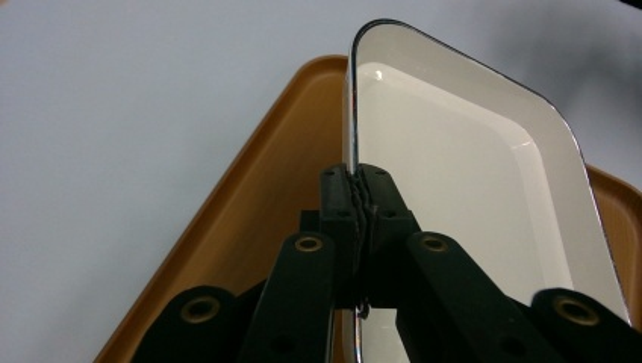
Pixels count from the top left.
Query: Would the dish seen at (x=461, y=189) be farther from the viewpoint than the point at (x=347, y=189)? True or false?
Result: True
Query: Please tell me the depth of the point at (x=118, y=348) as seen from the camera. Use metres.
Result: 0.164 m
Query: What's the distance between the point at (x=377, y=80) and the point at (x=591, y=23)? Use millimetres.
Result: 264 mm
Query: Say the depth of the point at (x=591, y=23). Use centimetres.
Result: 30.6 cm
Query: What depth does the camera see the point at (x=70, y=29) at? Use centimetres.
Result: 25.0 cm
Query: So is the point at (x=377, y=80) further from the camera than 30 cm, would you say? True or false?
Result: False
